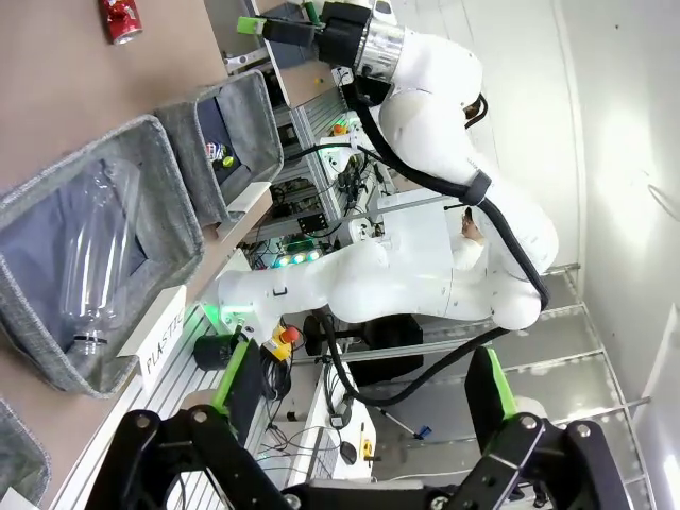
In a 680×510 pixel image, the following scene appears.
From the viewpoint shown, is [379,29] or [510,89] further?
[510,89]

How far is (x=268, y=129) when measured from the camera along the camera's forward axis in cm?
79.1

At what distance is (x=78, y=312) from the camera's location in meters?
0.385

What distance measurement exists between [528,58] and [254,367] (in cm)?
326.9

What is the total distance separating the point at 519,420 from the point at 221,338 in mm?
786

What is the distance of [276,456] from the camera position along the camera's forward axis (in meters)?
0.928

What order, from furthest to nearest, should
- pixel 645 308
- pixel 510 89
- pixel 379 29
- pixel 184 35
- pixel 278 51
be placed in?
pixel 510 89 → pixel 645 308 → pixel 278 51 → pixel 184 35 → pixel 379 29

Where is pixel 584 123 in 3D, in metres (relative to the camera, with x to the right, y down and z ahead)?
(1.928, -1.077, 2.471)

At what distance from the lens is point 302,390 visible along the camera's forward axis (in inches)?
46.31

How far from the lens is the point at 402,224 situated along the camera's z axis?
214.7 centimetres

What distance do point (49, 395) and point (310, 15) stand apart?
5.917 feet

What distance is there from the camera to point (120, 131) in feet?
1.213

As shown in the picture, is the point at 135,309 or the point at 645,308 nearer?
the point at 135,309

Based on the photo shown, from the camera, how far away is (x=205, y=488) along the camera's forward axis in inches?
27.85

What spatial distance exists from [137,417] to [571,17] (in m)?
3.201

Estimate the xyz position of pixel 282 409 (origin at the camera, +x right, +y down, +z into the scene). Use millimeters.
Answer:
(-173, 445, 1085)

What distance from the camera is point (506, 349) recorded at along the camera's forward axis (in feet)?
9.500

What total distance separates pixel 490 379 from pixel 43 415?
17.46 inches

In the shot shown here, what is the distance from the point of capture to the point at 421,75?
47.1cm

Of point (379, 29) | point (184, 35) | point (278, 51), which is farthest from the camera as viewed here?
point (278, 51)

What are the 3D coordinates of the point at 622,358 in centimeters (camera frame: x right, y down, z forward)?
(216.3, 75.1, 232.8)

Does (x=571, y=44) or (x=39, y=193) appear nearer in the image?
(x=39, y=193)

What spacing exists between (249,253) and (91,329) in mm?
1876
